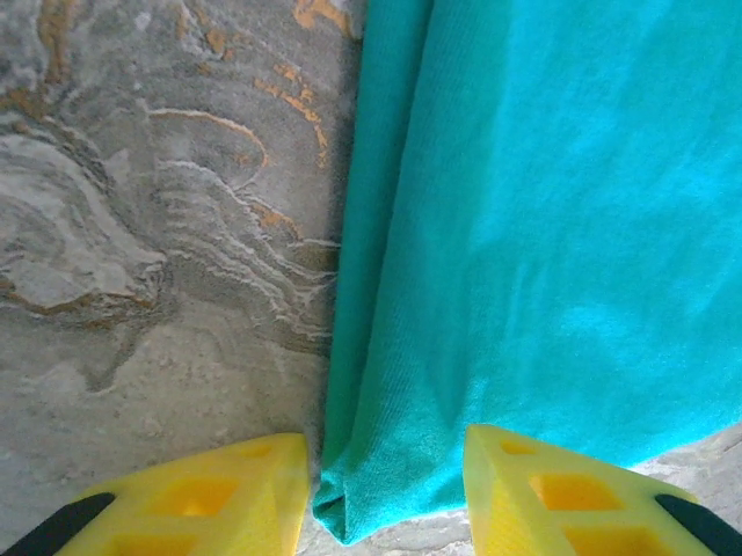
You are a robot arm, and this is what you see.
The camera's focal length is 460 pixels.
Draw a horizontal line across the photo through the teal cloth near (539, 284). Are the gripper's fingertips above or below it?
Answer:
Below
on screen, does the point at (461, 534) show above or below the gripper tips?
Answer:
Below
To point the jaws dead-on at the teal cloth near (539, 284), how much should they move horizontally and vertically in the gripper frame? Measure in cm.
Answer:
Right 3.5 cm, up 2.6 cm
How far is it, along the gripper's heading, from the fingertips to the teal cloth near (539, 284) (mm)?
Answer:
24 mm
